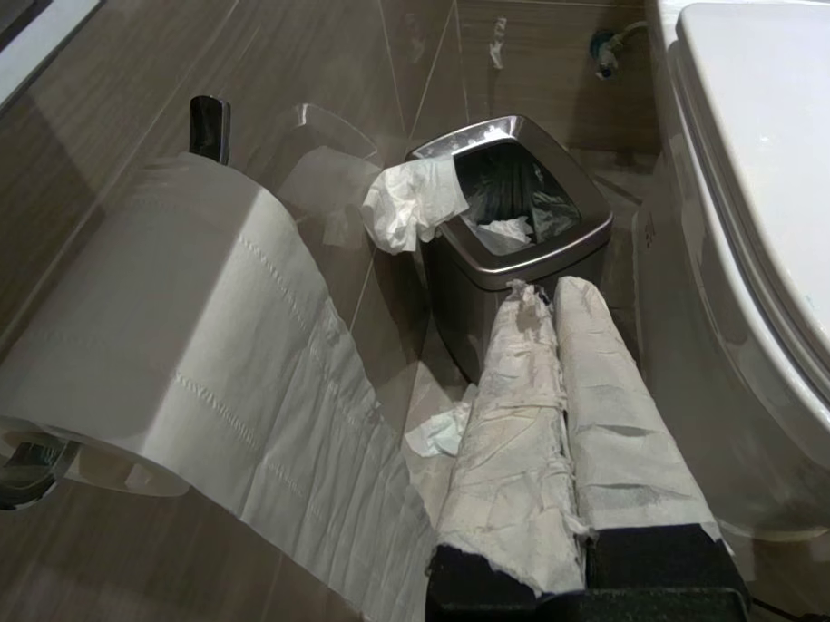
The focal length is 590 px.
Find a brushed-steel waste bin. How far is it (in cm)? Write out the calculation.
Location: (532, 193)
Opposite edges: (427, 280), (574, 161)
Size in pixels = sqrt((574 - 427)**2 + (280 - 161)**2) = 189 px
Actual size ~ 21.6 cm
Depth = focal length * actual size / size in pixels = 590 * 21.6 / 189 = 67.4 cm
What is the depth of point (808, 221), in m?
0.40
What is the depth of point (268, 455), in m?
0.22
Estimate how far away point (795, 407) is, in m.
0.37
